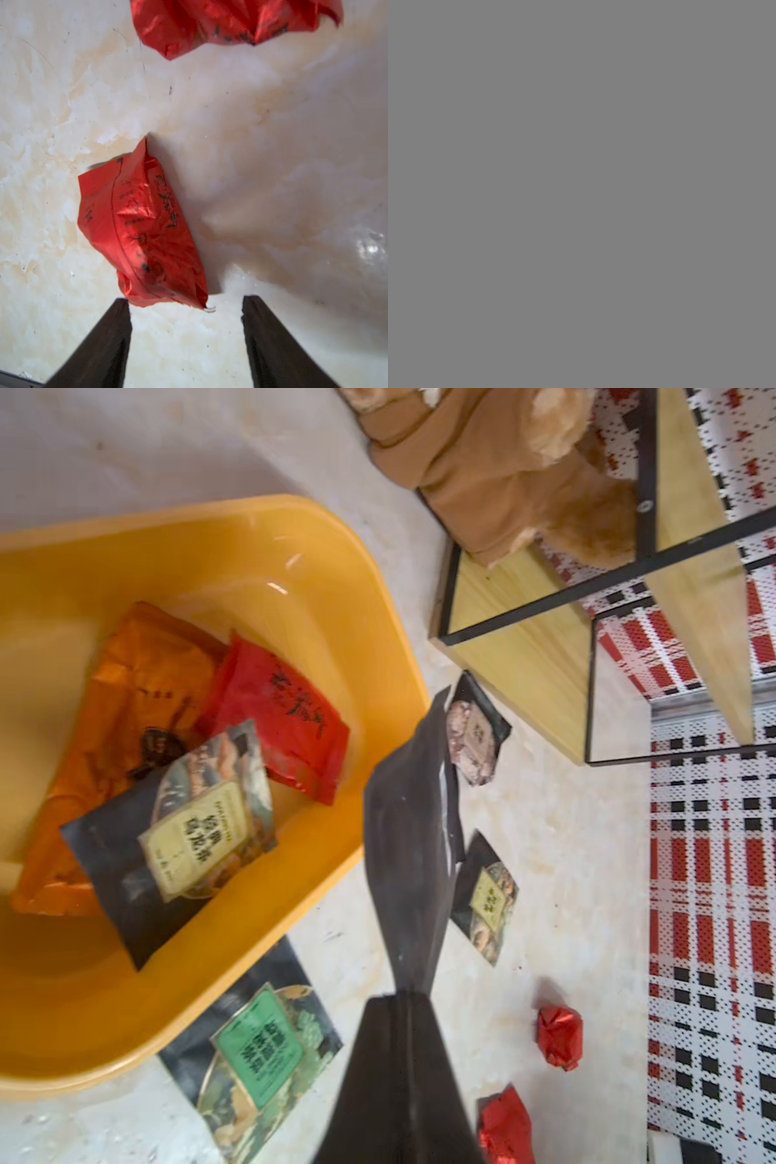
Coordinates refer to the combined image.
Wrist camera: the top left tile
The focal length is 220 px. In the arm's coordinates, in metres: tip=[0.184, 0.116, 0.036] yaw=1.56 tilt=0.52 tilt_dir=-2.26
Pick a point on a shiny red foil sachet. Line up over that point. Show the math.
Shiny red foil sachet: at (141, 228)
Spot straight below the gripper: (194, 301)
Offset right in the picture ≈ -0.021 m
Offset up in the picture ≈ 0.034 m
Picture right, in the arm's axes = (cos(yaw), sin(yaw)) = (cos(1.56), sin(1.56)) = (0.011, 1.000)
Picture up, in the arm's axes = (-sin(yaw), cos(yaw)) = (-1.000, 0.011)
Move = offset right · picture right + offset up · picture up = -0.021 · (0.011, 1.000) + 0.034 · (-1.000, 0.011) = (-0.034, -0.021) m
New position = tip + move = (0.184, 0.116) + (-0.034, -0.021) = (0.150, 0.095) m
Distance to move = √((-0.034)² + (-0.021)²) = 0.040 m
Lined up before the move (within 0.02 m)? 0.040 ≥ 0.02, so no
